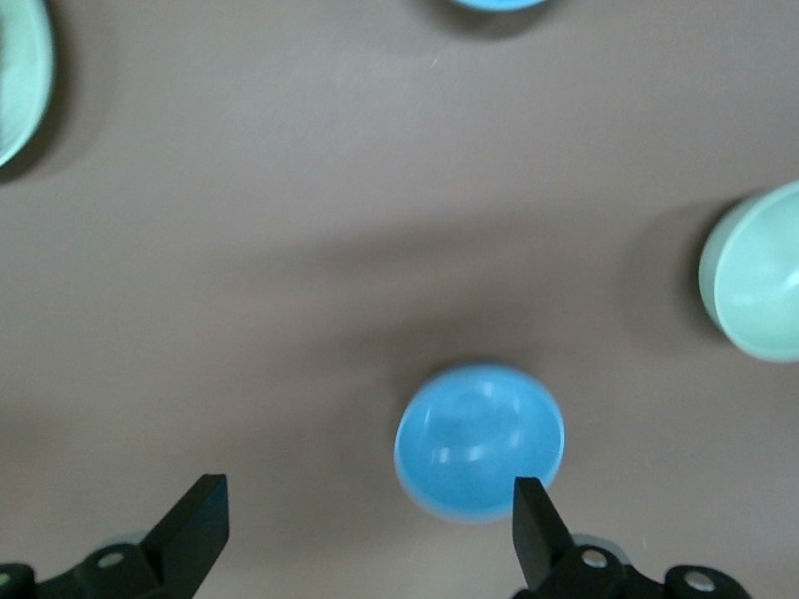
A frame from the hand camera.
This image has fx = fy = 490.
1. Are your fingers closer to the blue bowl located at (x=481, y=427) or the green bowl located at (x=750, y=256)?
The blue bowl
